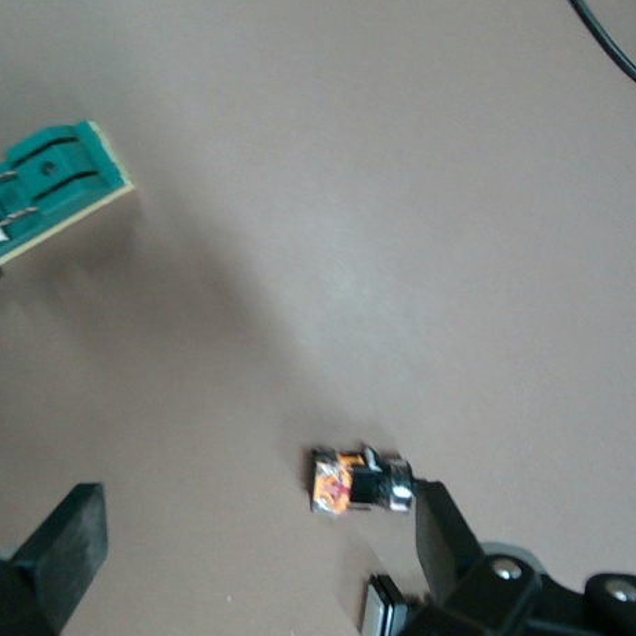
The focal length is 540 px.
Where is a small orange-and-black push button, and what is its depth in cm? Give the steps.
Location: (353, 480)
Endpoints: (311, 482), (412, 476)
Apparent span = √((412 − 311)² + (482 − 476)²) = 101 px
Actual span ≈ 6.7 cm
Distance from the camera = focal length × actual span ÷ apparent span = 540 × 6.7 ÷ 101 = 35.8 cm
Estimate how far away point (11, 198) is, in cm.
31.0
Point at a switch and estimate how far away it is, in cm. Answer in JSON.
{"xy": [33, 192], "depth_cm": 29.7}
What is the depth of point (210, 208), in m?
0.349
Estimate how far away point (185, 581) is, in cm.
37.6
